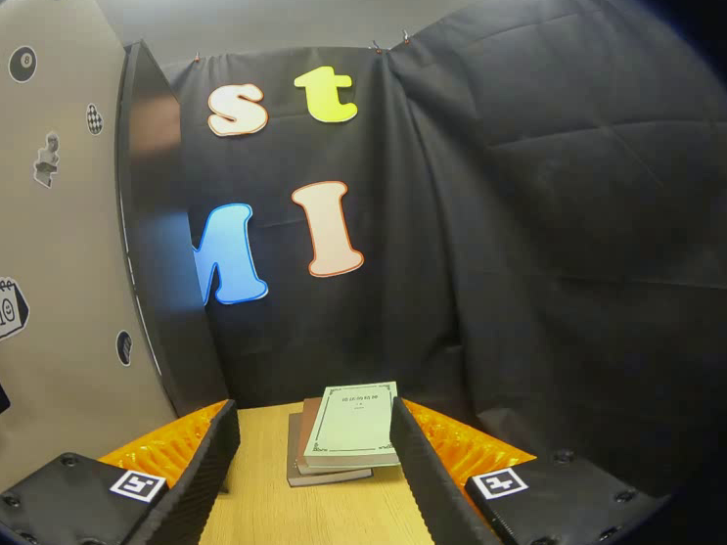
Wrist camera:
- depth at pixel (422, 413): 4.8 in
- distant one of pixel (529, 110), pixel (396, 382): pixel (396, 382)
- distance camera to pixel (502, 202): 27.6 in
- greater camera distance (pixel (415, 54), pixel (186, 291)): pixel (415, 54)
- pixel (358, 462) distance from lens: 16.8 in
